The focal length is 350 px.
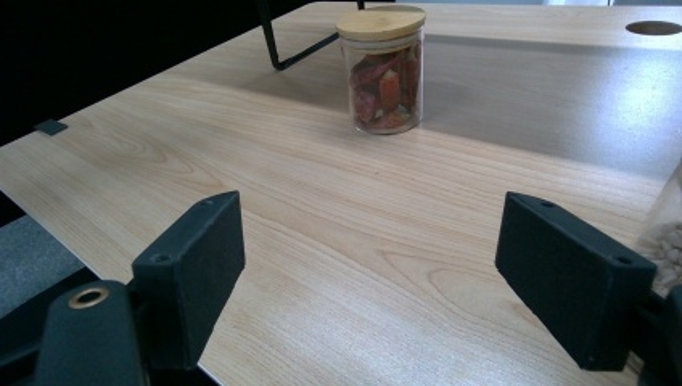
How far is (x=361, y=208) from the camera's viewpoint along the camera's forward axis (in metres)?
0.225

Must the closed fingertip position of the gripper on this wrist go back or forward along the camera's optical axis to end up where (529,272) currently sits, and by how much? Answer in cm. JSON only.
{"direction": "back", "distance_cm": 2.5}

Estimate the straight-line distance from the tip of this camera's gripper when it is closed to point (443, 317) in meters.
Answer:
0.080

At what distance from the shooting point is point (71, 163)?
328 millimetres

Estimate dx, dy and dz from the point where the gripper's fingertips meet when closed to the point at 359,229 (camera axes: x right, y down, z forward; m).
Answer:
(0.002, 0.015, 0.099)

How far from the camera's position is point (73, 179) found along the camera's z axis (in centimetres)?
30.4

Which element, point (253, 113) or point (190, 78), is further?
point (190, 78)

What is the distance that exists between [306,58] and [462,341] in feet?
1.320

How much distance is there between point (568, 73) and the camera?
320 mm

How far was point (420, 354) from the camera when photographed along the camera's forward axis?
150 millimetres

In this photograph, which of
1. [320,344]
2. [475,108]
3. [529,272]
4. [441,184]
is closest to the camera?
[529,272]

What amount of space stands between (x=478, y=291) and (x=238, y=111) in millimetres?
292

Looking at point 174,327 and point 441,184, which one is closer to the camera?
point 174,327

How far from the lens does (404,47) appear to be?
0.821ft

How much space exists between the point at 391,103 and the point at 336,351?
0.188m

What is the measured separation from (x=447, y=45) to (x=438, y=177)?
10.05 inches

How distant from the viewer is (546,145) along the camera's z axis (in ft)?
0.788

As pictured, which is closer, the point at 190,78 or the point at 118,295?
the point at 118,295

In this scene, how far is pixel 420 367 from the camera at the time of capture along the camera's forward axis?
14.6 cm

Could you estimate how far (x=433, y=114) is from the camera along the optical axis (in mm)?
297

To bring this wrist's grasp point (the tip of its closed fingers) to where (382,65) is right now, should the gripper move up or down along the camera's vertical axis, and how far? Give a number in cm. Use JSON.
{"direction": "up", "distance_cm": 10.1}

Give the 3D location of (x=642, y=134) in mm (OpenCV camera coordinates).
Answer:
(207, -41, 239)

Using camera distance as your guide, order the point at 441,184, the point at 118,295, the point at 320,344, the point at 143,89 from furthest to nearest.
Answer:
the point at 143,89 → the point at 441,184 → the point at 320,344 → the point at 118,295

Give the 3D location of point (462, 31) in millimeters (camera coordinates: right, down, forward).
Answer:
(159, -212, 455)

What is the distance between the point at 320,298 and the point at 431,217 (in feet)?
0.267

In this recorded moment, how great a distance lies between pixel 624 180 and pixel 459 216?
0.100 metres

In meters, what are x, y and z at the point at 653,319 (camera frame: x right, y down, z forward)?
(0.056, 0.022, 0.062)
